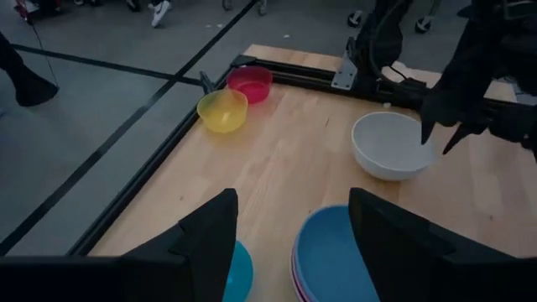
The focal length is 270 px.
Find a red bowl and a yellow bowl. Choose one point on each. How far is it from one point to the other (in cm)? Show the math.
Red bowl: at (250, 78), depth ≈ 76.0 cm
Yellow bowl: at (222, 106), depth ≈ 69.4 cm
Difference across the image ≈ 11.1 cm
Depth difference = 76.0 - 69.4 = 6.6 cm
Total distance = sqrt(difference across the image^2 + depth difference^2) = sqrt(11.1^2 + 6.6^2) = 12.9 cm
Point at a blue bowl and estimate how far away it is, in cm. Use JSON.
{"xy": [334, 279], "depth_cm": 34.7}
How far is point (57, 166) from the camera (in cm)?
156.1
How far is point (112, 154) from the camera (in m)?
1.610
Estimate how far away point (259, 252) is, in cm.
44.7
